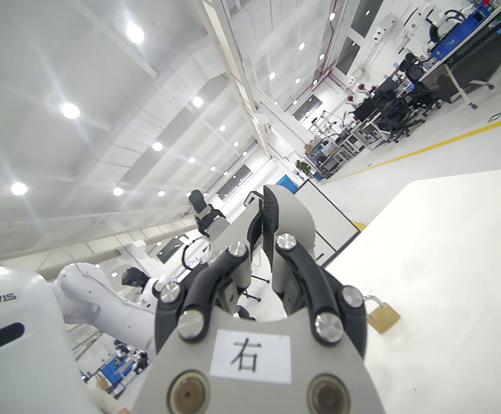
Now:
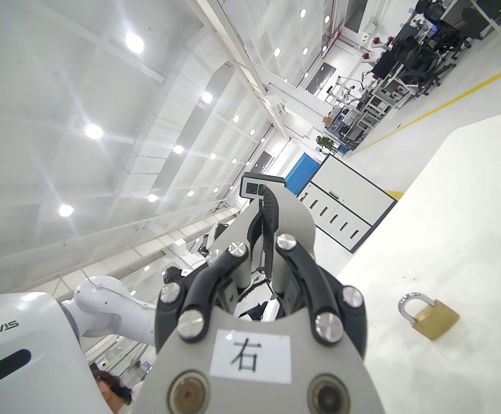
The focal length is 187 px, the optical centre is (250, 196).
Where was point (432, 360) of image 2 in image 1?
[380, 349]
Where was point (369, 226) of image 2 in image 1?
[334, 251]
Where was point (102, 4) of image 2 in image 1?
out of view
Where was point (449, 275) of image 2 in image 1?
[395, 288]
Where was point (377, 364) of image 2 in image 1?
hidden
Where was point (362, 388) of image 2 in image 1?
on the gripper
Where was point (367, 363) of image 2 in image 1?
hidden
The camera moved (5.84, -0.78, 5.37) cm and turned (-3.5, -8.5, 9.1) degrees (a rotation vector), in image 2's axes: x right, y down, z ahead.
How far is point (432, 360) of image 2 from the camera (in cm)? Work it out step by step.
In image 1: (380, 349)
Lens distortion: too large to triangulate
Estimated depth ≈ 18.1 cm
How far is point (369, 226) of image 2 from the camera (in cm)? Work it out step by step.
In image 1: (334, 251)
Lens distortion: small
Corrected for the turn = (334, 251) rotated by (3.5, 8.5, -9.1) degrees = (376, 226)
Parallax in x = 376 - 369 = 7 px, too small to triangulate
Estimated depth ≈ 204.1 cm
